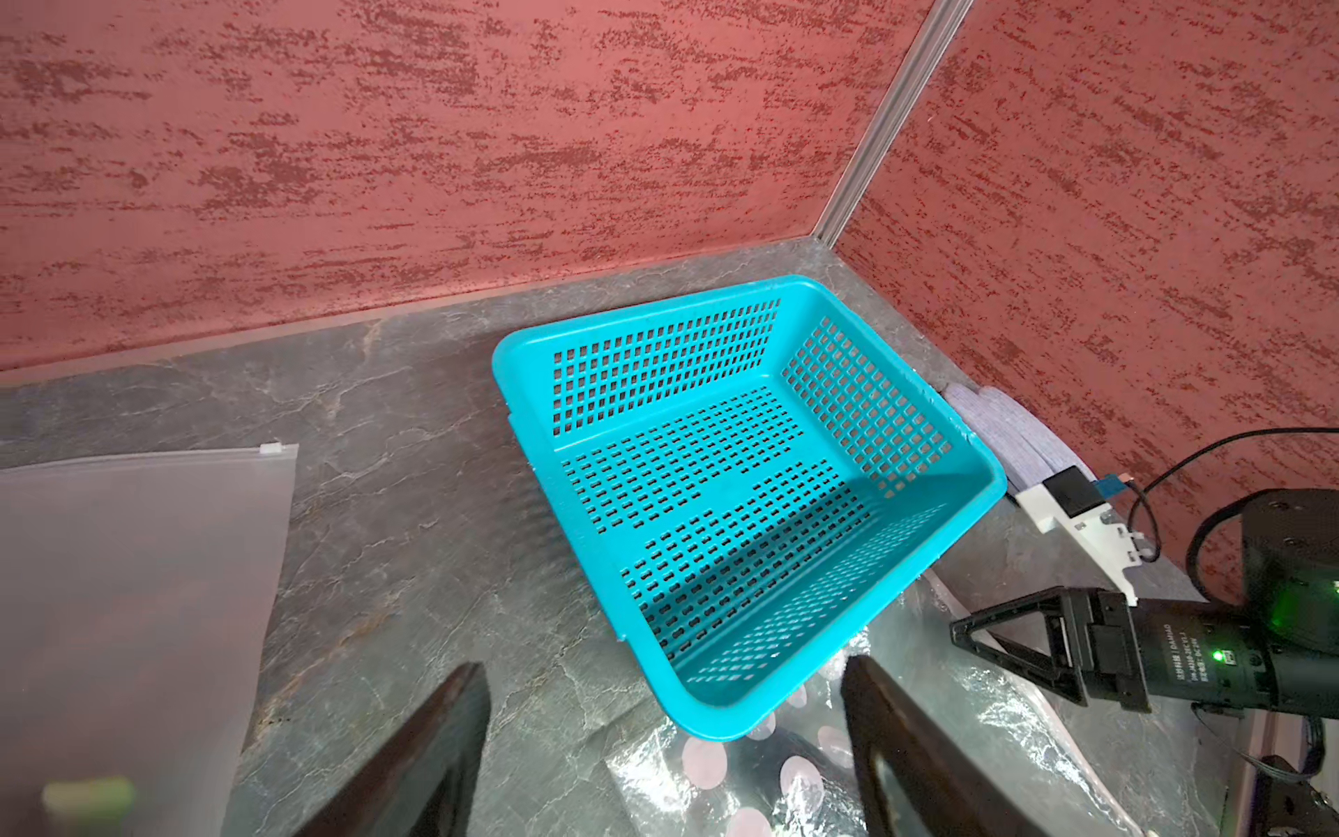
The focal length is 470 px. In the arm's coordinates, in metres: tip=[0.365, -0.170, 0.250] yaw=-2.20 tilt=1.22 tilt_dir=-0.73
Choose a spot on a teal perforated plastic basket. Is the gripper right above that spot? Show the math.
Teal perforated plastic basket: at (760, 472)
Spot straight below the gripper: (552, 801)
Gap right in the picture ≈ 0.158 m
Gap up in the picture ≈ 0.237 m
Picture right, in the arm's axes = (cos(yaw), sin(yaw)) = (cos(-2.20), sin(-2.20)) = (-0.589, -0.808)
Picture up, in the arm's axes = (-sin(yaw), cos(yaw)) = (0.808, -0.589)
Move = gap right × picture right + gap up × picture up = 0.158 × (-0.589, -0.808) + 0.237 × (0.808, -0.589) = (0.098, -0.267) m
Goal = tip + move = (0.365, -0.170) + (0.098, -0.267) = (0.463, -0.437) m
Length of the move = √(0.098² + (-0.267)²) = 0.284 m
Lined up (within 0.02 m)? 0.284 ≥ 0.02, so no
